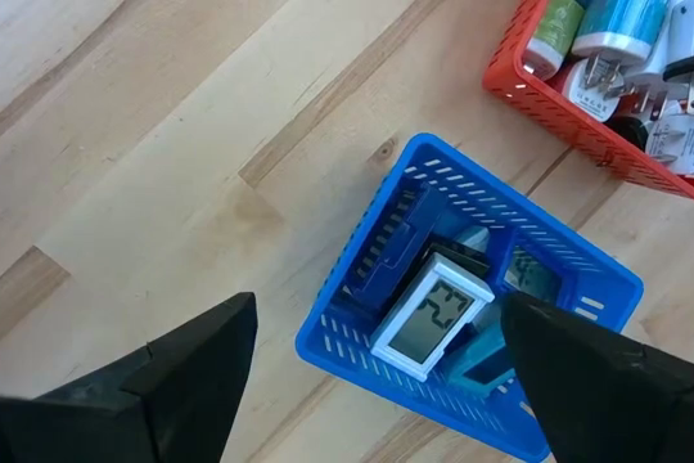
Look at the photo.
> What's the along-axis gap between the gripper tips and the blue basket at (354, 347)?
86 millimetres
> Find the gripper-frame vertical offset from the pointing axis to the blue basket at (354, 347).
down by 72 millimetres
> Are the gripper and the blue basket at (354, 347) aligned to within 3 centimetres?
nope
